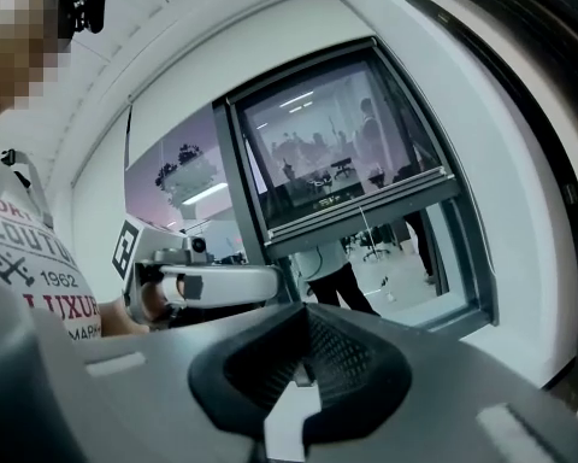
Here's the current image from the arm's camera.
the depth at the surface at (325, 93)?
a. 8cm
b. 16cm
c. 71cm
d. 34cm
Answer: c.
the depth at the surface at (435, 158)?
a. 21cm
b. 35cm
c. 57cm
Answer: c.
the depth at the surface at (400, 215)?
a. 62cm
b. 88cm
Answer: a.
